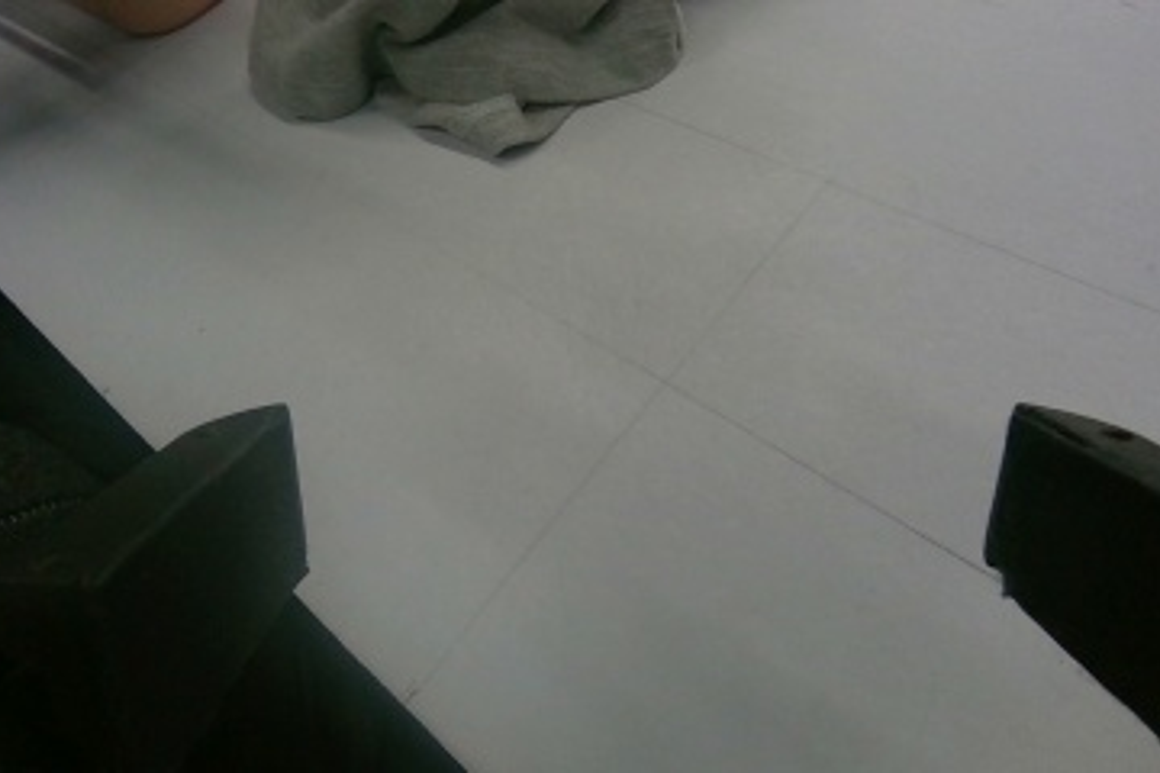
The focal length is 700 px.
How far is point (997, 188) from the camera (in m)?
0.22
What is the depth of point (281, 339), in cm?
23.5
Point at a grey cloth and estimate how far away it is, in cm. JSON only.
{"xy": [481, 69], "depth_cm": 25.9}
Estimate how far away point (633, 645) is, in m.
0.17
